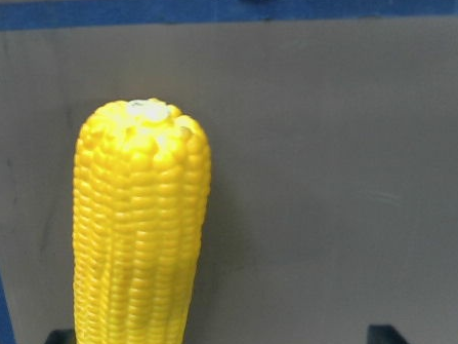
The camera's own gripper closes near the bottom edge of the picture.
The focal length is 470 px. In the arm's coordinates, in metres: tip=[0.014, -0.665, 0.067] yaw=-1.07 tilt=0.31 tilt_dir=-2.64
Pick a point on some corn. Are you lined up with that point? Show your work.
Corn: pixel (142, 153)
Spot straight below the gripper: (207, 236)
Offset right in the picture ≈ -0.024 m
Offset up in the picture ≈ 0.060 m
Picture right, in the arm's axes = (cos(yaw), sin(yaw)) = (cos(-1.07), sin(-1.07)) = (0.480, -0.877)
Picture up, in the arm's axes = (-sin(yaw), cos(yaw)) = (0.877, 0.480)
Move = offset right × picture right + offset up × picture up = -0.024 × (0.480, -0.877) + 0.060 × (0.877, 0.480) = (0.041, 0.050) m
Target = tip + move = (0.014, -0.665) + (0.041, 0.050) = (0.055, -0.615) m
Length of the move = √(0.041² + 0.050²) = 0.065 m
Lined up (within 0.02 m)? 0.065 ≥ 0.02, so no
